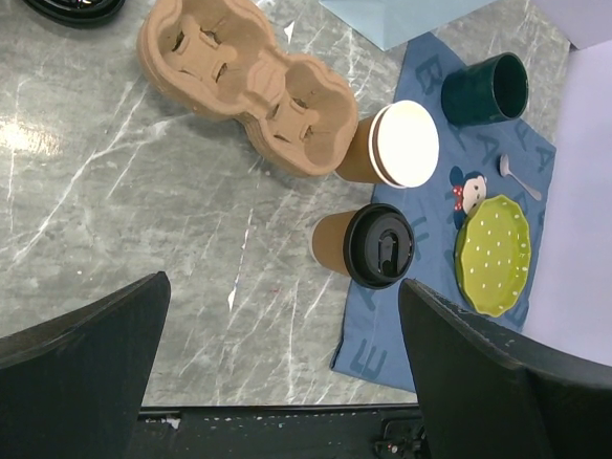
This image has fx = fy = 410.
From the lens, pixel (331, 240) is about 43.4 centimeters away.
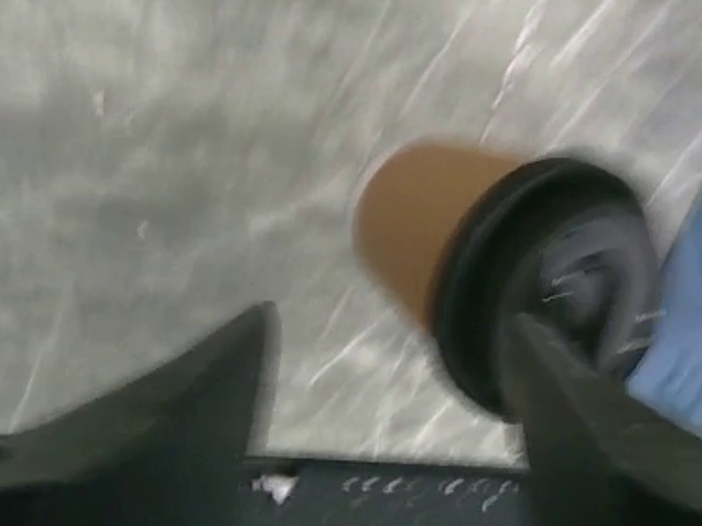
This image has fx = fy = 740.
From the lens, pixel (477, 233) is about 21.1 centimeters away.
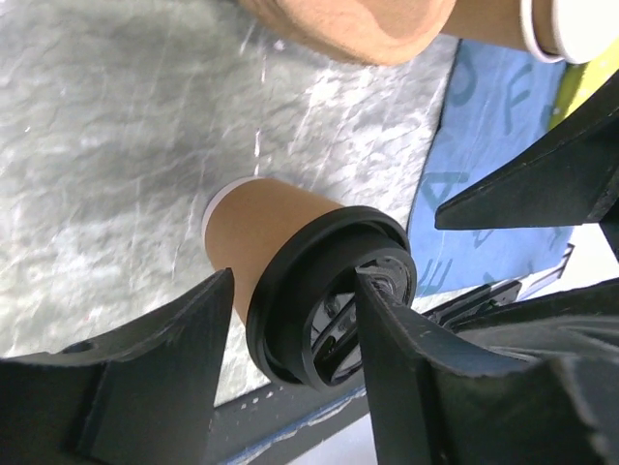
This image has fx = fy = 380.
From the lens, pixel (438, 22) is about 16.5 centimeters away.
